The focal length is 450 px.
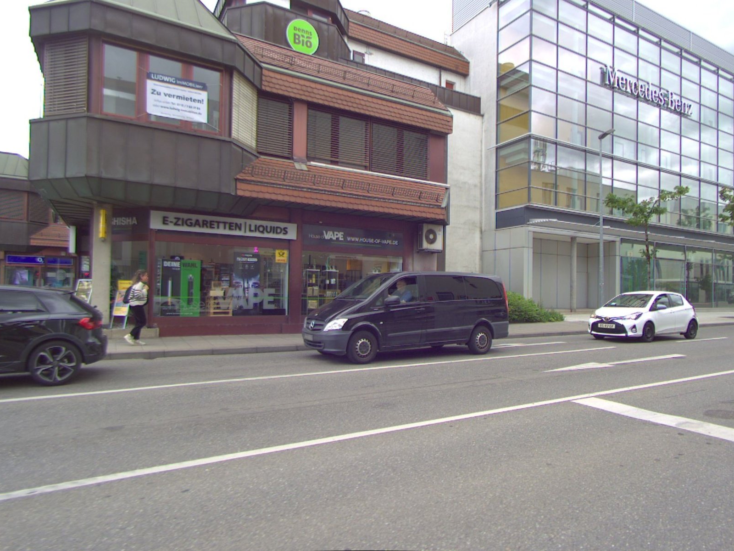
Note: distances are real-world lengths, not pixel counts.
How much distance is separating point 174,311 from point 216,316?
110 cm

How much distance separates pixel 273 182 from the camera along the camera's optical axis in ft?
40.5

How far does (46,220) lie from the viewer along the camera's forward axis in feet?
95.2

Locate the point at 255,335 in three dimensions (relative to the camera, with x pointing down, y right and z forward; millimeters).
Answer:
(1577, -3022, 12296)

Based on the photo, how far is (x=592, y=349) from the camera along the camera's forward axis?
429 inches

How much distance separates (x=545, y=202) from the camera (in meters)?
23.4

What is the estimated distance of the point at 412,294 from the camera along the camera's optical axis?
1003 centimetres

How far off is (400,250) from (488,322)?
5.43 metres

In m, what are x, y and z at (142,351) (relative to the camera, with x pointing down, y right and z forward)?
(1.51, -4.69, 9.46)

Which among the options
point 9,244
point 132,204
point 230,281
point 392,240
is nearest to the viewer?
point 132,204

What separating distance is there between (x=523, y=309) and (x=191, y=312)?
1357 centimetres

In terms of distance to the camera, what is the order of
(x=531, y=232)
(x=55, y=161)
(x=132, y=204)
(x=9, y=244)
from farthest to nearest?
1. (x=9, y=244)
2. (x=531, y=232)
3. (x=132, y=204)
4. (x=55, y=161)

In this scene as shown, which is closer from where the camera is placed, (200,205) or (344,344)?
(344,344)

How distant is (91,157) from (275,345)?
580cm

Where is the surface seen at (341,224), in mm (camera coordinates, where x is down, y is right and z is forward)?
(-1581, -824, 14686)

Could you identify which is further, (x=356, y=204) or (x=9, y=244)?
(x=9, y=244)

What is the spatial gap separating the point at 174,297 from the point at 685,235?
32517mm

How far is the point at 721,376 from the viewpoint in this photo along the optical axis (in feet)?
25.2

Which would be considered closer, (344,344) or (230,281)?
(344,344)

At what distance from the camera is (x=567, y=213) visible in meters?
24.5

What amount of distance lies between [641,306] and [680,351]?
126 inches

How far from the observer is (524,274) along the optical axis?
23.0 m

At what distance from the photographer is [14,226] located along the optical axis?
2726 cm
